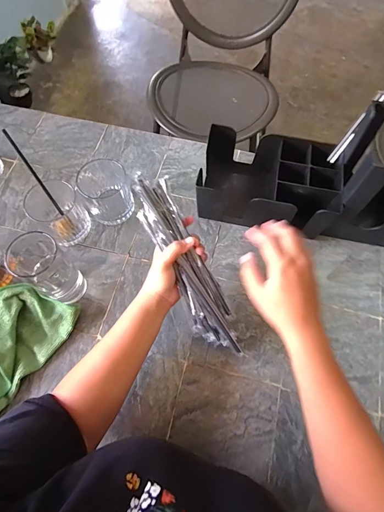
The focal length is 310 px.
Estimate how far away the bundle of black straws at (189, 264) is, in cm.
43.9
